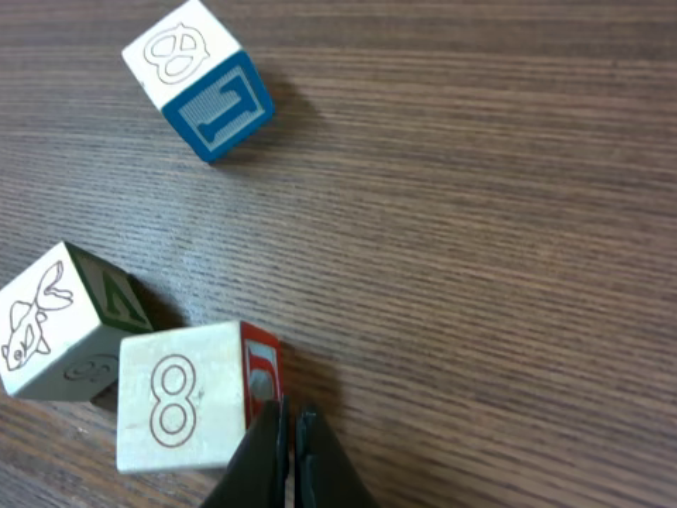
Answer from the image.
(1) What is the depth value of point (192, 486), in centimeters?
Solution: 11.7 centimeters
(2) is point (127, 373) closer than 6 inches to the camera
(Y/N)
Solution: Y
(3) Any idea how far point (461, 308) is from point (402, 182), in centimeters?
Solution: 3.9 centimeters
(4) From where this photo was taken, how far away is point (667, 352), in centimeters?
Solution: 10.9 centimeters
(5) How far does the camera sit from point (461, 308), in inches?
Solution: 4.7 inches
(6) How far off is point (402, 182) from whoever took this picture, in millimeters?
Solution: 134 millimeters
